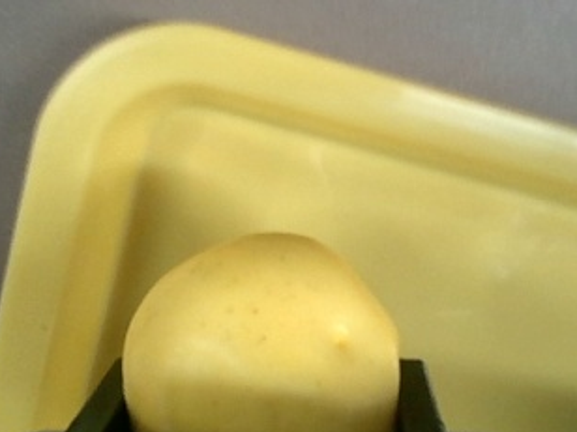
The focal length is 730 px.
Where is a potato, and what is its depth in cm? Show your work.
Pixel: (261, 374)
Edges: (132, 415), (394, 412)
Size in the image = √((394 - 132)² + (415 - 412)²) = 262 px
Actual size ≈ 4.9 cm
Depth = focal length × actual size / size in the image = 730 × 4.9 / 262 = 13.7 cm
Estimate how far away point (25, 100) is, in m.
0.20
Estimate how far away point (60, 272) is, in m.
0.19
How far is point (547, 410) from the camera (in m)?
0.23
